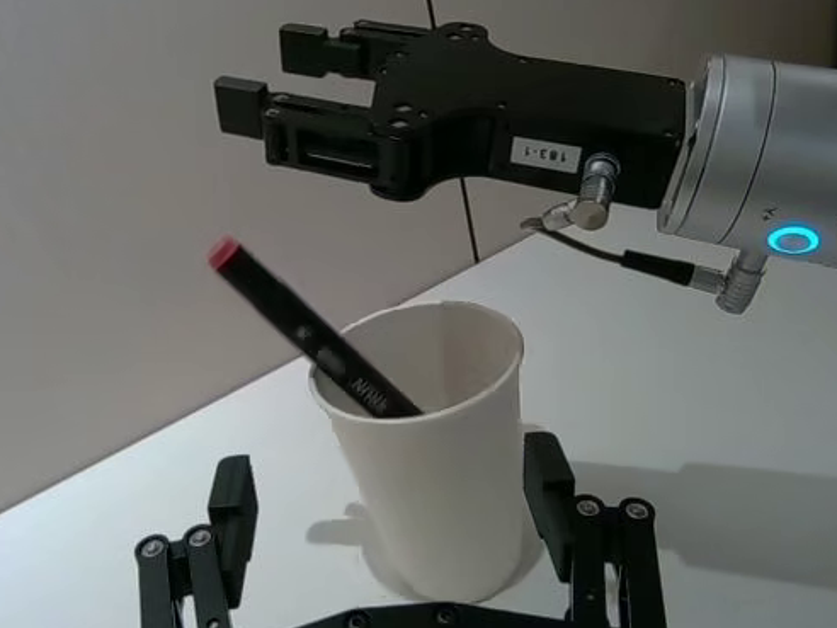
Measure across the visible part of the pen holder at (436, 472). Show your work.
True size ≈ 12.8 cm
Edges: (416, 305), (416, 591)
Size in the image = 591 - 305 = 286 px
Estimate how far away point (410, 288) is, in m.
0.568
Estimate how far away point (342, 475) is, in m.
0.390
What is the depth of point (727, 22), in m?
0.677
